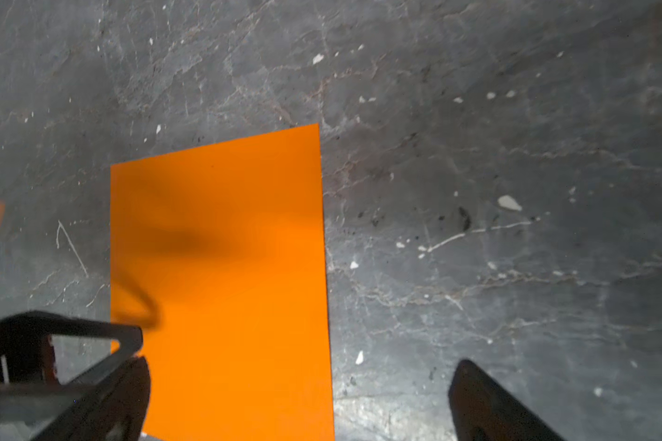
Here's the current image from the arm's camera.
| axial distance tip to the orange paper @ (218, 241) | 4.5 inches |
| sideways offset of the orange paper from fingertips | 2.1 inches left |
